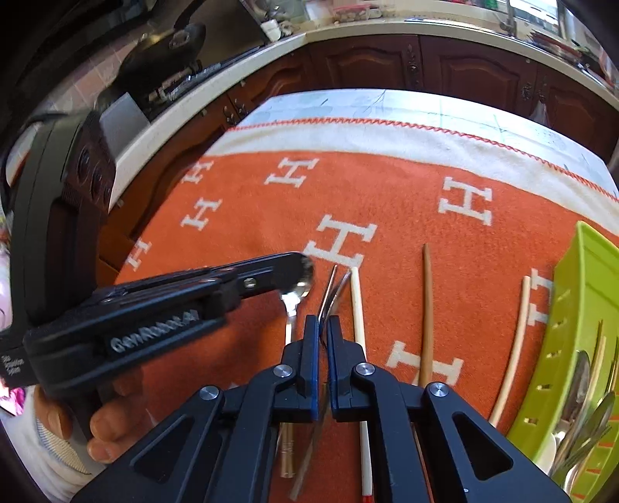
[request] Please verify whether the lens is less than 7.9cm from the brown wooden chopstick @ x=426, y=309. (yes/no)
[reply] no
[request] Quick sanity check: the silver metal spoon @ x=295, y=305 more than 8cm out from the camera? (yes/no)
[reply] yes
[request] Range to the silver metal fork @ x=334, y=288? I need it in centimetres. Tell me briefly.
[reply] From where the picture was taken, the silver metal fork @ x=334, y=288 is about 16.1cm away.
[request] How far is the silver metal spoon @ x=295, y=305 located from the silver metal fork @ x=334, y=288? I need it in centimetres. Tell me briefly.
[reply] Straight-line distance, the silver metal spoon @ x=295, y=305 to the silver metal fork @ x=334, y=288: 2.9cm.
